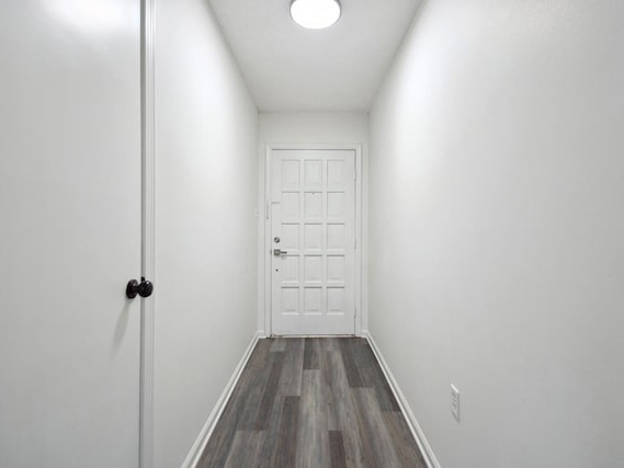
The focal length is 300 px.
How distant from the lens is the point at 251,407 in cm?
192

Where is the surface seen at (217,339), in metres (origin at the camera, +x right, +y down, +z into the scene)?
(-0.59, 0.65, 1.84)

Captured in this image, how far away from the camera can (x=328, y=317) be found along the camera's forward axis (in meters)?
3.24

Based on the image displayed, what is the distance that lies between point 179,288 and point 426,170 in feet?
4.42

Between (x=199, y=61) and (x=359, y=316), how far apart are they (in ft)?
8.81

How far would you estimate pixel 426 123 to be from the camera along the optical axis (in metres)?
1.58

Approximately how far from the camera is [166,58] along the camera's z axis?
1.17 metres

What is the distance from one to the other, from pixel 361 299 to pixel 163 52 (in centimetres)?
275

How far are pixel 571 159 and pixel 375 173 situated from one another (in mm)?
2217

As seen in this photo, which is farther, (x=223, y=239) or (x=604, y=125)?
(x=223, y=239)

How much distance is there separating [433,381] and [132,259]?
4.71 ft

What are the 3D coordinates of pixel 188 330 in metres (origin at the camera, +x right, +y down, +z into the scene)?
(-0.58, 0.45, 1.39)

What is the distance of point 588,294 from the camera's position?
2.08 feet

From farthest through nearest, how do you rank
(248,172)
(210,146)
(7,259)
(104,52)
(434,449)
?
1. (248,172)
2. (210,146)
3. (434,449)
4. (104,52)
5. (7,259)

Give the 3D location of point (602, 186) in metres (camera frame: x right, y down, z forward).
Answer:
(0.58, -0.09, 0.60)

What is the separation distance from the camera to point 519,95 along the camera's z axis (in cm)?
84

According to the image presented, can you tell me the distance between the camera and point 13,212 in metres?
0.57

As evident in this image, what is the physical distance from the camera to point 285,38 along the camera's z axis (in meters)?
1.98

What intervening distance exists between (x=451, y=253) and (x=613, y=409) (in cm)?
74

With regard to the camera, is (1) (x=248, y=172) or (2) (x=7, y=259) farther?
(1) (x=248, y=172)

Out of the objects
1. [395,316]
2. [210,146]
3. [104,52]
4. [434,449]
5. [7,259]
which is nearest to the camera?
[7,259]

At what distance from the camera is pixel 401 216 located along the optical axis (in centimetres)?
201
